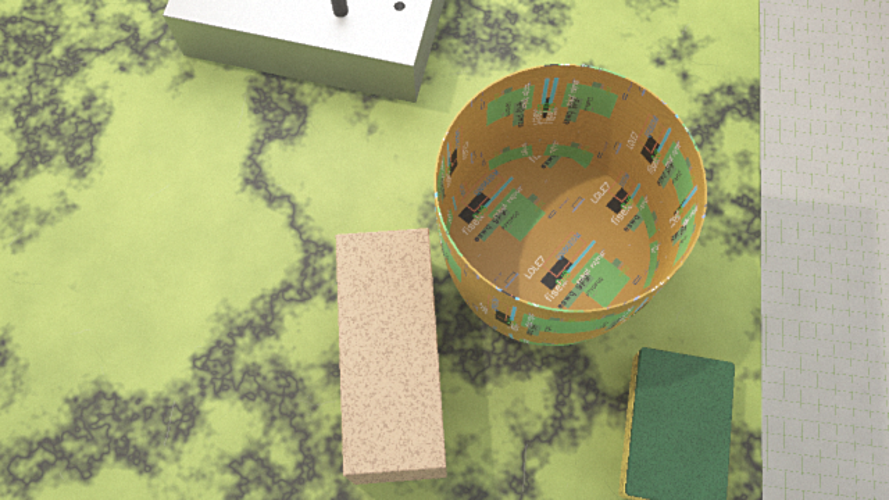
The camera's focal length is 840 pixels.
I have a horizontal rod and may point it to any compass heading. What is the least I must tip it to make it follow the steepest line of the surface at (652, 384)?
about 0°
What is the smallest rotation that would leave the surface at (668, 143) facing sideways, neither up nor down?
about 1°
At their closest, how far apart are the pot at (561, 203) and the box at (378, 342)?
about 0.6 cm
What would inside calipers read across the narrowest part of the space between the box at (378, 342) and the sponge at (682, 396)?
about 12.9 cm
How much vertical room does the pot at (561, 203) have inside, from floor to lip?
about 12.7 cm
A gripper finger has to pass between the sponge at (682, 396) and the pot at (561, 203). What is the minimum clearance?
about 2.3 cm
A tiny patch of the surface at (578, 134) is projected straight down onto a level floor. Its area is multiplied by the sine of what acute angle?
about 6°
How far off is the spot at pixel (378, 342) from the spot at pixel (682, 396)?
about 22.9 cm
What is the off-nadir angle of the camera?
about 20°
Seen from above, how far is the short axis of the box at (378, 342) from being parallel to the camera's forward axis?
about 86°
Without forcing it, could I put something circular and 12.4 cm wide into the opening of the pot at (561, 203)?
yes
